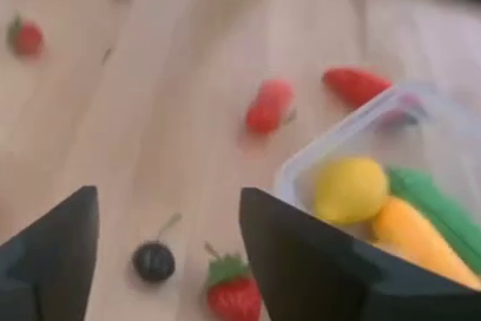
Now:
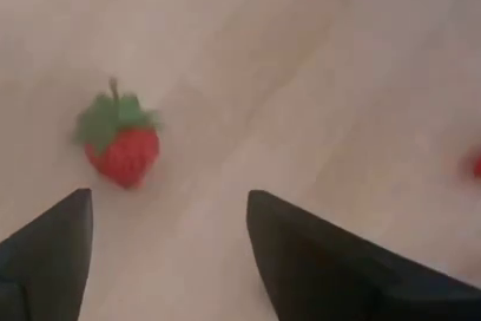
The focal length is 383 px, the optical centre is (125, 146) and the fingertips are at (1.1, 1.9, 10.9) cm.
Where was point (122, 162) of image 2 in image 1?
out of view
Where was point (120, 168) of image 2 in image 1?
out of view
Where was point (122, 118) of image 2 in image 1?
out of view
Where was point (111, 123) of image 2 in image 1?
out of view
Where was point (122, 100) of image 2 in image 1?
out of view
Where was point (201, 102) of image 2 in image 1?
[19, 160]
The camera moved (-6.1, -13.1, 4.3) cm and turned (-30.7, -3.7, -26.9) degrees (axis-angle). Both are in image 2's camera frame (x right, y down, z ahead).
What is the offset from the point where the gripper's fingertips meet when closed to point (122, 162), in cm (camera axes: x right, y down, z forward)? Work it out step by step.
Same point in image 1: out of view, so can't triangulate
Depth by eye ≈ 15.7 cm
Right of the camera = (x - centre x) * depth / focal length = (122 - 125) * 15.7 / 383 = -0.1 cm
Down from the camera = (y - centre y) * depth / focal length = (162 - 146) * 15.7 / 383 = 0.7 cm
Offset = (right, down, depth) - fingertips = (-0.1, 0.7, 15.7) - (1.1, 1.9, 10.9) = (-1.2, -1.2, 4.8) cm
Between the fingers? no
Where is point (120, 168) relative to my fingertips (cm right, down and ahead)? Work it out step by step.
Same point in image 1: out of view, so can't triangulate
Depth by eye ≈ 15.9 cm
Right of the camera = (x - centre x) * depth / focal length = (120 - 125) * 15.9 / 383 = -0.2 cm
Down from the camera = (y - centre y) * depth / focal length = (168 - 146) * 15.9 / 383 = 0.9 cm
Offset = (right, down, depth) - fingertips = (-0.2, 0.9, 15.9) - (1.1, 1.9, 10.9) = (-1.3, -1.0, 5.0) cm
Between the fingers? no
